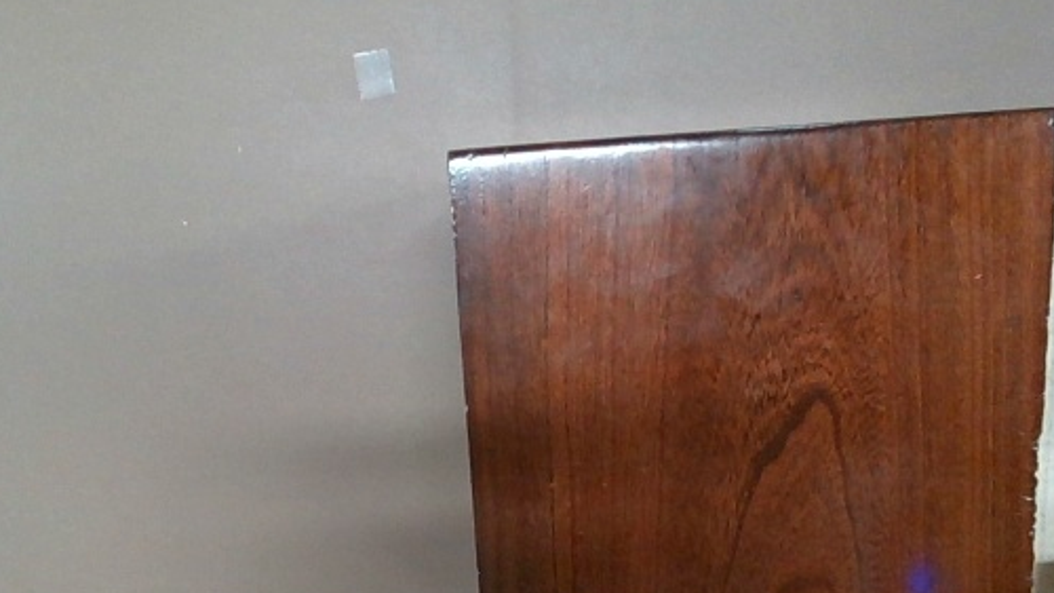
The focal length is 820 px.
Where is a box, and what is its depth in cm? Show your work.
Pixel: (753, 469)
Endpoints: (475, 505), (1036, 467)
Size in the image = √((1036 − 475)² + (505 − 467)²) = 562 px
Physical size ≈ 25.3 cm
Depth = focal length × physical size ÷ size in the image = 820 × 25.3 ÷ 562 = 36.9 cm
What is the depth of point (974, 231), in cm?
34.6
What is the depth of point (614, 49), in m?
0.54
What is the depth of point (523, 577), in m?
0.38
